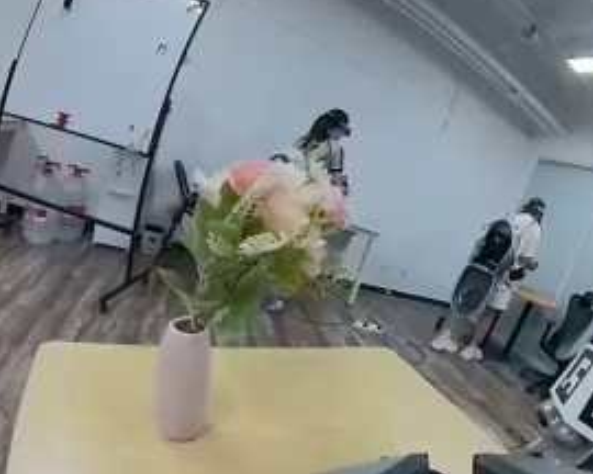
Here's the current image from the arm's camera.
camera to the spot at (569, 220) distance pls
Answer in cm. Roughly 281.1 cm from the viewpoint.
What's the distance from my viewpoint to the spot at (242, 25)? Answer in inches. 115.6 in, roughly.
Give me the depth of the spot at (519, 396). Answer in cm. 202.4 cm or so.
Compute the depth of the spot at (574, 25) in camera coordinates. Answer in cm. It's 245.3 cm away.
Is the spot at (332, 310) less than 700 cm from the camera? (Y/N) Y
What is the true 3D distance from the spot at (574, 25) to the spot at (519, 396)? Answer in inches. Straight line: 153.3 in.
